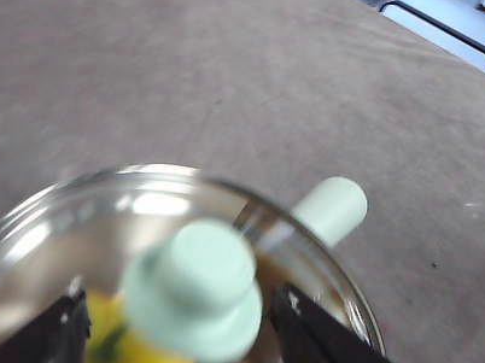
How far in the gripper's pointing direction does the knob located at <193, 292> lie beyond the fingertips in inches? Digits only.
1.6

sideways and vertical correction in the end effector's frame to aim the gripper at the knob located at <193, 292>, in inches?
0.1 to the right, 0.9 down

